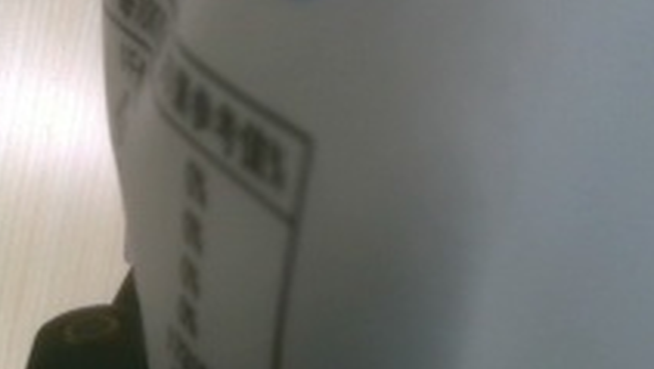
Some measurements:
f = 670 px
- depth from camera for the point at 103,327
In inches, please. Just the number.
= 3.2
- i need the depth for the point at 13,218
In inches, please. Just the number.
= 10.6
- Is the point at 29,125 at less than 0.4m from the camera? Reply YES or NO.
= YES
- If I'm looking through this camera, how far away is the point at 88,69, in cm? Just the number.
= 32.1
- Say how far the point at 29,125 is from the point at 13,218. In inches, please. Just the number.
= 1.5
